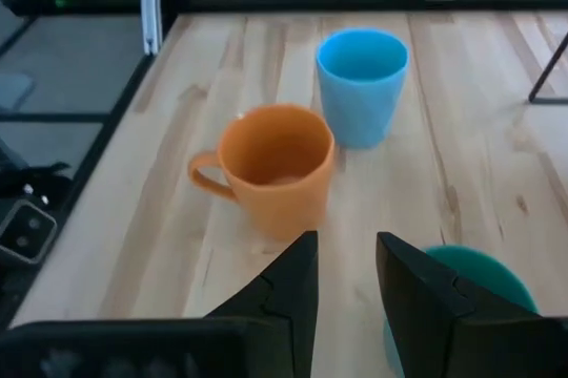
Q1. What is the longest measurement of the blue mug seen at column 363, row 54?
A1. ~11.9 centimetres.

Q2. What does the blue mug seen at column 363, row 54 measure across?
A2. ~7.6 centimetres.

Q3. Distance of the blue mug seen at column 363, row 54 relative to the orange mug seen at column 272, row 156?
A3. ~14.8 centimetres.

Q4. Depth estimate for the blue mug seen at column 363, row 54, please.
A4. ~35.1 centimetres.

